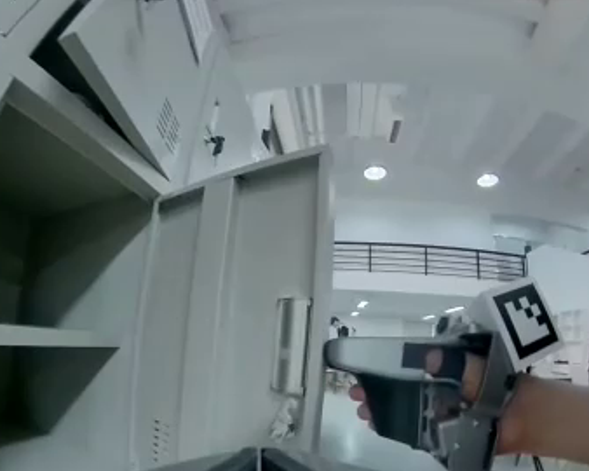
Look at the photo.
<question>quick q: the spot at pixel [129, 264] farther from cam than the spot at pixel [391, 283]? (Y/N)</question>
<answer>N</answer>
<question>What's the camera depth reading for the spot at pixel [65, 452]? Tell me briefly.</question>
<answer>That's 9.6 inches.</answer>
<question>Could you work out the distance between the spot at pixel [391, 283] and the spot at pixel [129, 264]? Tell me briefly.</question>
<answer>Approximately 223.2 inches.</answer>
